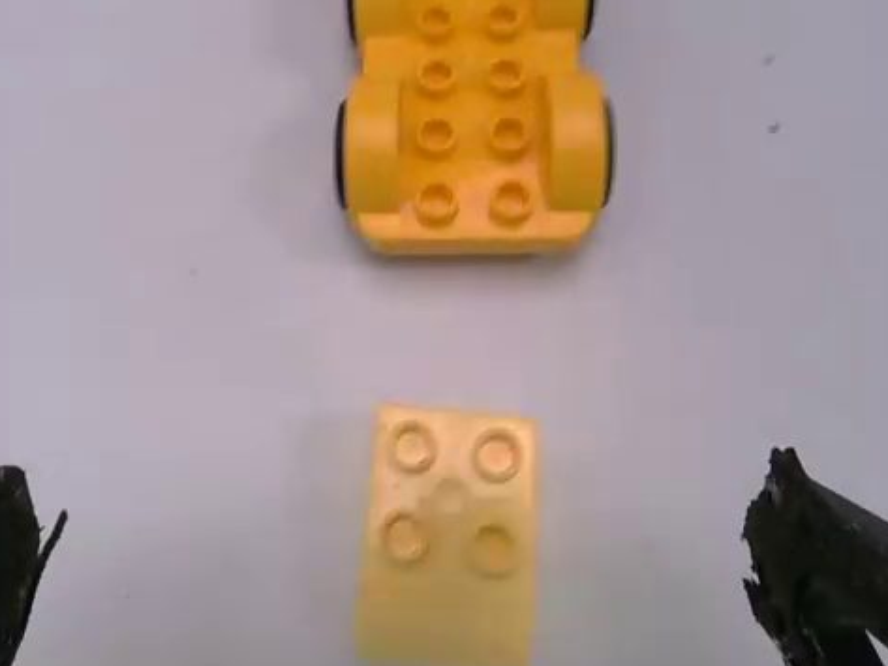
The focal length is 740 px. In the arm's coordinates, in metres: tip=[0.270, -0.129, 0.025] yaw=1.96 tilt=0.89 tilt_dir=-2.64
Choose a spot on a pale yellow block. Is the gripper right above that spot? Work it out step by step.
Pale yellow block: pixel (447, 599)
Where the gripper would land: (424, 529)
Error right in the image ≈ 0.004 m
Error up in the image ≈ -0.012 m
Image right, in the arm's axes = (cos(yaw), sin(yaw)) = (cos(1.96), sin(1.96)) = (-0.379, 0.925)
Image up, in the arm's axes = (-sin(yaw), cos(yaw)) = (-0.925, -0.379)
Move = error right * image right + error up * image up = 0.004 * (-0.379, 0.925) + (-0.012) * (-0.925, -0.379) = (0.010, 0.008) m
Target = tip + move = (0.270, -0.129) + (0.010, 0.008) = (0.280, -0.121) m
Distance to move = sqrt(0.010^2 + 0.008^2) = 0.013 m
Lined up (within 0.02 m)? 0.013 < 0.02, so yes
